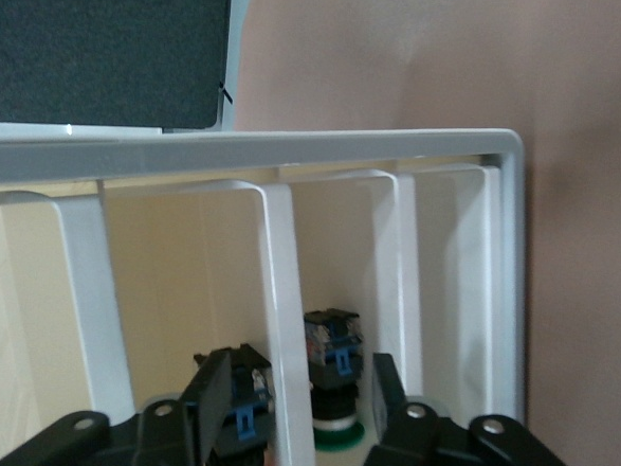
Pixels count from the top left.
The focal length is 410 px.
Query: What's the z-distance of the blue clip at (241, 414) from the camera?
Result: around 18.2 centimetres
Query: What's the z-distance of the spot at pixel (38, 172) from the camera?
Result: around 11.2 centimetres
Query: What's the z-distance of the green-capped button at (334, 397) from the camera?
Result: around 24.1 centimetres
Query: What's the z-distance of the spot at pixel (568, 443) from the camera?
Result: around 22.6 centimetres
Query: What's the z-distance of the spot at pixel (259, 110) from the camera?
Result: around 53.6 centimetres
